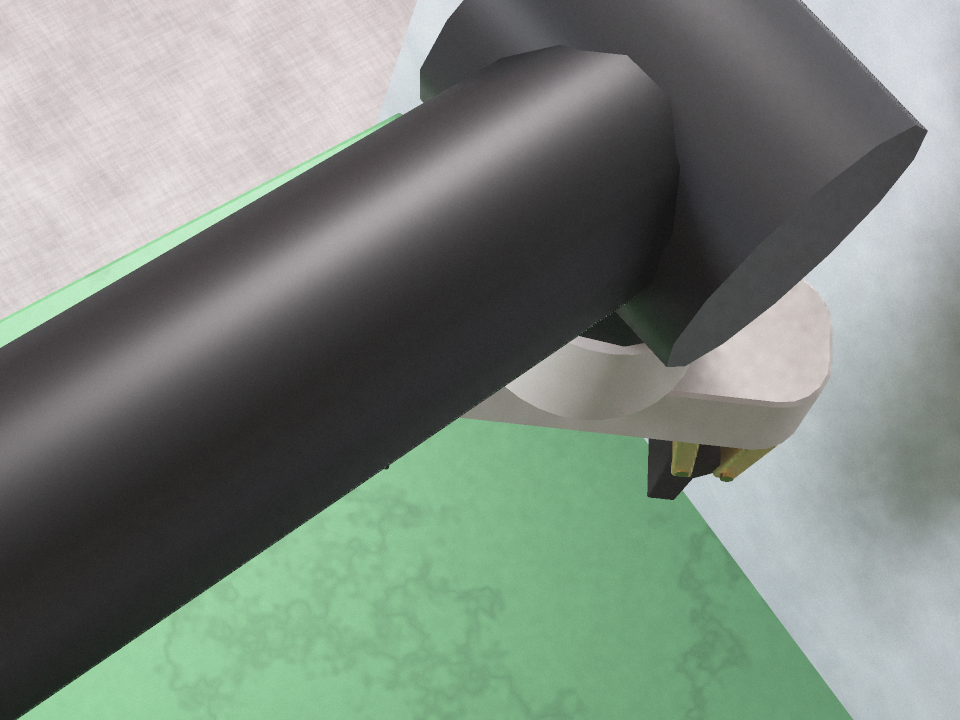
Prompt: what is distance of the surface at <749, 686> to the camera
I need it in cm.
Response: 111.1 cm

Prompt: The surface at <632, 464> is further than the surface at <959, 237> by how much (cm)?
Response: 24.8 cm

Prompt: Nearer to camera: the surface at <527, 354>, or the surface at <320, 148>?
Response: The surface at <527, 354>

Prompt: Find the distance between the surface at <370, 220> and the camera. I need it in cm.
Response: 62.9 cm

